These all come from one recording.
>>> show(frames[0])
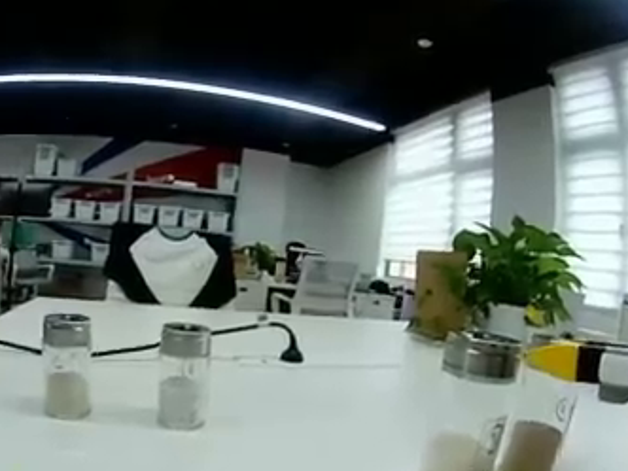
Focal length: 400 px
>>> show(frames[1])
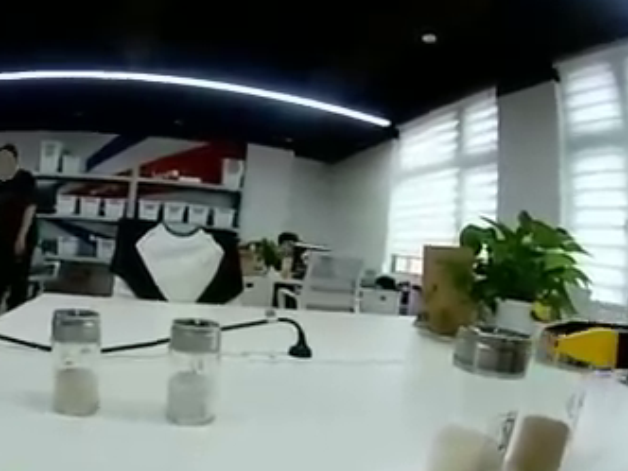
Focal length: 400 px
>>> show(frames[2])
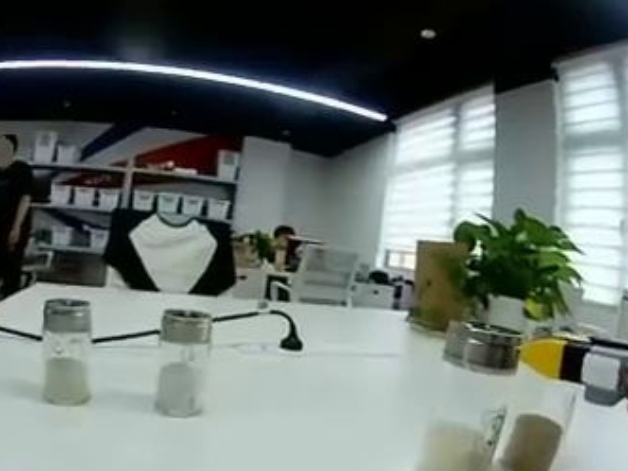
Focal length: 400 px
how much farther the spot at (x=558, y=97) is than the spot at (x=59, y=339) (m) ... 2.16
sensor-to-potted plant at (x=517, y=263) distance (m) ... 0.89
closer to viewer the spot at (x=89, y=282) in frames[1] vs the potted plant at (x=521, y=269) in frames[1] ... potted plant at (x=521, y=269) in frames[1]
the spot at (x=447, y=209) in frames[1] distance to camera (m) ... 3.62
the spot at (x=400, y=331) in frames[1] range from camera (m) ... 1.01
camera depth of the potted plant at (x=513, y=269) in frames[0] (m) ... 0.88
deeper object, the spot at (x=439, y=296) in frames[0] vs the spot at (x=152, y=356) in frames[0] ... spot at (x=439, y=296) in frames[0]
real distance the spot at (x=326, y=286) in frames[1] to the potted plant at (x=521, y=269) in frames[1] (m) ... 1.94
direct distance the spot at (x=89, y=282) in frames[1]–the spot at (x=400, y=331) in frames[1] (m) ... 4.23
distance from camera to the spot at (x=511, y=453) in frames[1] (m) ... 0.28
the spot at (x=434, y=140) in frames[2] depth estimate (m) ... 3.85
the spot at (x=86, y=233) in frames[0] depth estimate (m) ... 4.32
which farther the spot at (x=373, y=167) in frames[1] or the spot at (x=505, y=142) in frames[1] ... spot at (x=373, y=167) in frames[1]
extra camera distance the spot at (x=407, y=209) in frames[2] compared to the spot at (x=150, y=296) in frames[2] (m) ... 3.15
